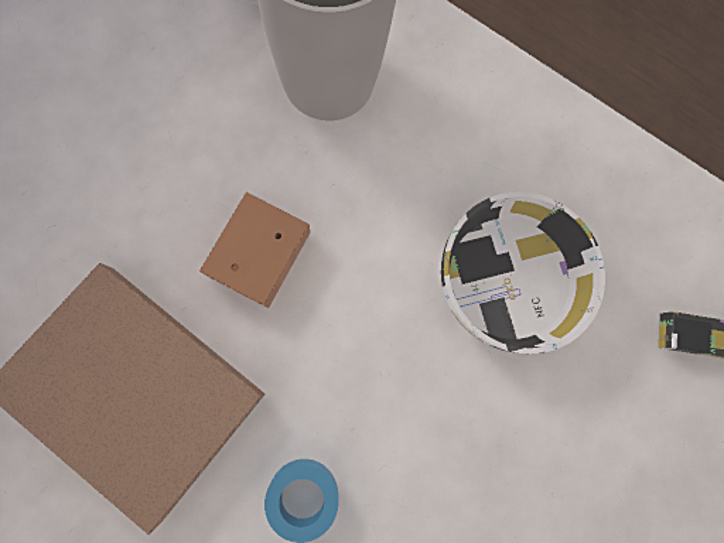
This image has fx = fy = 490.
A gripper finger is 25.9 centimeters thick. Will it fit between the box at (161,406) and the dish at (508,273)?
Nope.
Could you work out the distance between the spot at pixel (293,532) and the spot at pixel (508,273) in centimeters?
25.3
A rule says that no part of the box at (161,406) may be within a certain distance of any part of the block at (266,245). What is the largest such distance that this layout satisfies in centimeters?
4.1
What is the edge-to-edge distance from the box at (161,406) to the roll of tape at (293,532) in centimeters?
4.3
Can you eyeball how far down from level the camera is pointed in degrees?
80
